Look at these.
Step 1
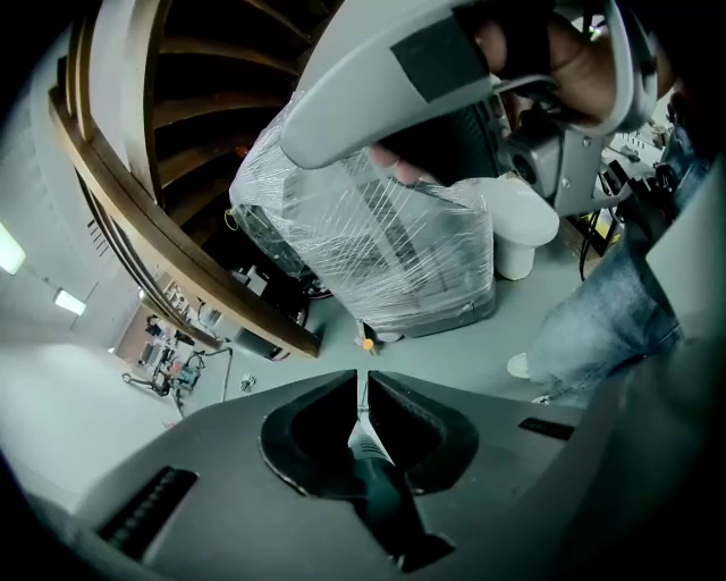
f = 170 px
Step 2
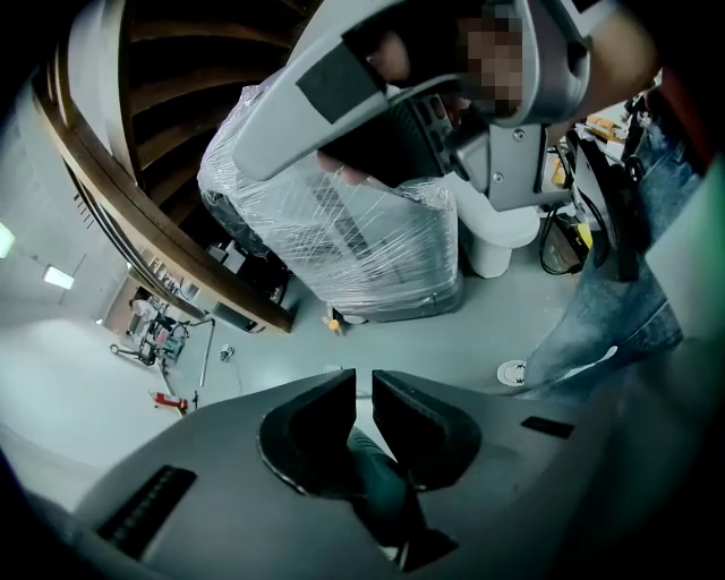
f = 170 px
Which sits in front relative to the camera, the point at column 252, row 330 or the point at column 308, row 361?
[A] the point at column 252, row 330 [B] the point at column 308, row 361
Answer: [B] the point at column 308, row 361
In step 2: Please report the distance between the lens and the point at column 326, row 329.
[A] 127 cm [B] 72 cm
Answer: [A] 127 cm
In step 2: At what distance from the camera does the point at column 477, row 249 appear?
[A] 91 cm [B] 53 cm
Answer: [A] 91 cm
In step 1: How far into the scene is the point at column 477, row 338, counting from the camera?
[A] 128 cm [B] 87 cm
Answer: [B] 87 cm
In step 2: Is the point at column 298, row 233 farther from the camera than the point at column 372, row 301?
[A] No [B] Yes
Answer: [A] No
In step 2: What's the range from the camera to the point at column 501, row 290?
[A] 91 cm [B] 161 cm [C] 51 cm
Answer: [A] 91 cm
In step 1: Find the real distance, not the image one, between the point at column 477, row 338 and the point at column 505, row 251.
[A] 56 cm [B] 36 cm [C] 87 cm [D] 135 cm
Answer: [A] 56 cm
